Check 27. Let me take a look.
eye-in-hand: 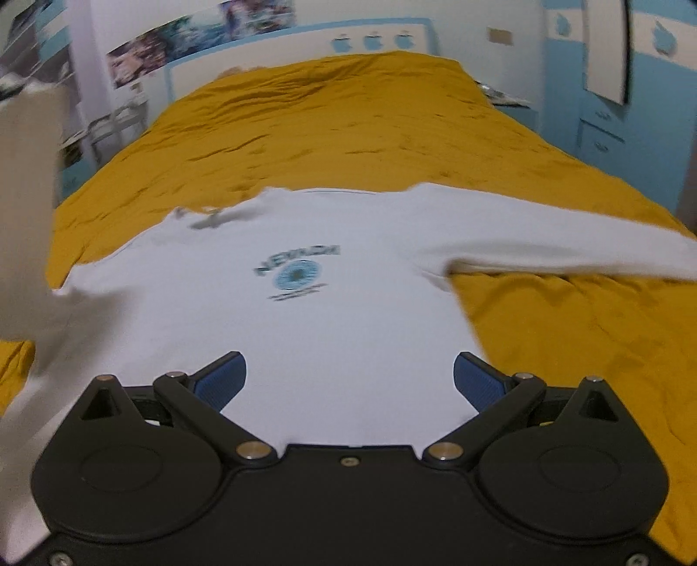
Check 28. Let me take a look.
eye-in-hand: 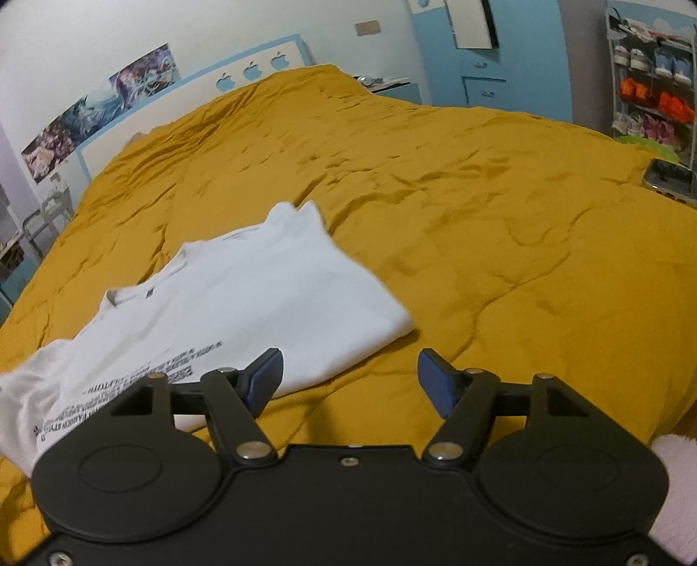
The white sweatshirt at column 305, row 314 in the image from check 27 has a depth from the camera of 28 cm.
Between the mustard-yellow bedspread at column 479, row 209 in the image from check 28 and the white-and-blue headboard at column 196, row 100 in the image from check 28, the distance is 184 cm.
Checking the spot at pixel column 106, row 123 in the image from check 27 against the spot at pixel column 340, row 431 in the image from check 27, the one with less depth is the spot at pixel column 340, row 431 in the image from check 27.
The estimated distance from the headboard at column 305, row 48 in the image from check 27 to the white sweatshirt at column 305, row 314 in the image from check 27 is 172 cm.
